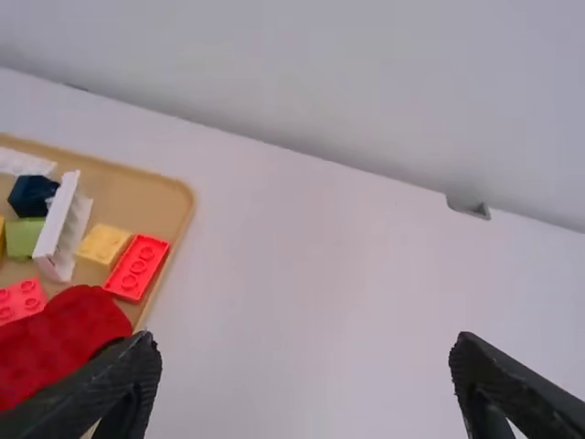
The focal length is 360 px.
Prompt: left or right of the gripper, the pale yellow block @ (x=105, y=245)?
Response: left

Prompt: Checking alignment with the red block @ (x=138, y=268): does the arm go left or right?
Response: left

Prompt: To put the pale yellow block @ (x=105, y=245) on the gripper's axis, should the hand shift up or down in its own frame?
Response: down

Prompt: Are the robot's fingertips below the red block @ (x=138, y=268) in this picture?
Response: yes

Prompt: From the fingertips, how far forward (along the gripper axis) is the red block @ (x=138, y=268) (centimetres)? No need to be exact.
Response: 20

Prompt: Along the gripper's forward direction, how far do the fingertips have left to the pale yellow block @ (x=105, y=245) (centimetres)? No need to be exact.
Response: 20

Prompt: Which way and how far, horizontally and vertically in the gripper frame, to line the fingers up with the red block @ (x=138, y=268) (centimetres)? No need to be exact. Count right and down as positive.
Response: (-14, 10)

